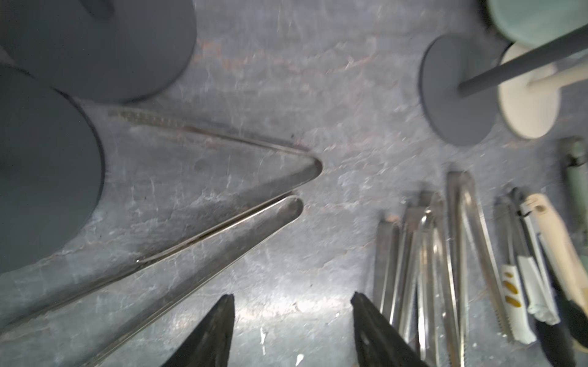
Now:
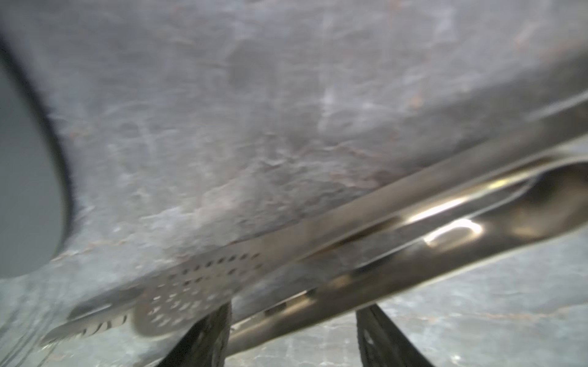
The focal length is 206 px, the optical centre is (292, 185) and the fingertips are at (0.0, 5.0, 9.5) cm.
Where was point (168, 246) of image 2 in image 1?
[142, 242]
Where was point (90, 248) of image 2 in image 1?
[83, 247]
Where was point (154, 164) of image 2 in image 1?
[151, 197]
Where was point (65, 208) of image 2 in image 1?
[82, 219]
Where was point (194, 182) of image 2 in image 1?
[169, 206]
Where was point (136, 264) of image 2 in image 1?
[113, 257]
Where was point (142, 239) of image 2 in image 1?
[126, 238]
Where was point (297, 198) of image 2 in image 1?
[216, 214]
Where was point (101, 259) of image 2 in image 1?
[87, 255]
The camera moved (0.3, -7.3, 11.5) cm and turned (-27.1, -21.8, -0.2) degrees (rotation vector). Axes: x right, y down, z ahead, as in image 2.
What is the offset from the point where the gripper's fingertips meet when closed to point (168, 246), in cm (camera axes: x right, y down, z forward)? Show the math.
Same point in image 1: (142, 242)
Lens distortion: small
Corrected for the turn = (142, 242) rotated by (27.1, 21.8, 0.2) degrees = (241, 140)
Disparity in y = 140 − 246 = -106 px
Pixels from centre = 140 − 185 = -45 px
Depth = (focal length × move down − pixels from centre × move ahead) / disparity = (206 × (-7.3) − (-45) × 11.5) / (-106) = (-1503.8 − (-517.5)) / (-106) = -986.3 / (-106) = 9.3 cm
Right of the camera ≈ -5.6 cm
Down from the camera ≈ 2.5 cm
Offset = (right, down, depth) − fingertips = (-5.6, 2.5, 9.3) − (0.0, 5.0, 9.5) = (-5.6, -2.5, -0.2) cm
Would the fingertips close on that exact spot? no
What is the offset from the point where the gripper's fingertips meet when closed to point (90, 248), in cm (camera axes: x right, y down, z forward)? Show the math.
Same point in image 1: (83, 247)
Lens distortion: small
Corrected for the turn = (83, 247) rotated by (27.1, 21.8, 0.2) degrees = (204, 143)
Disparity in x = 204 − 90 = 114 px
Pixels from centre = 204 − 292 = -88 px
Depth = (focal length × move right − pixels from centre × move ahead) / disparity = (206 × 0.3 − (-88) × 11.5) / 114 = (61.8 − (-1012)) / 114 = 1073.8 / 114 = 9.4 cm
Right of the camera ≈ -9.2 cm
Down from the camera ≈ 2.7 cm
Offset = (right, down, depth) − fingertips = (-9.2, 2.7, 9.4) − (0.0, 5.0, 9.5) = (-9.2, -2.3, -0.1) cm
Would the fingertips close on that exact spot? no
